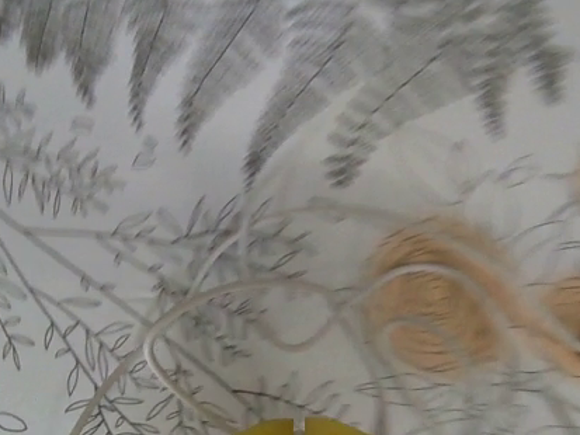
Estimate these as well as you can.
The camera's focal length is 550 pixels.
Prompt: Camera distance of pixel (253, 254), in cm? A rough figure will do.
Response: Roughly 13 centimeters.

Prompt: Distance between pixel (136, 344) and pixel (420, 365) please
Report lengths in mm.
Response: Roughly 70 millimeters.

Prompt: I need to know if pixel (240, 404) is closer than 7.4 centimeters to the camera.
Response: No.

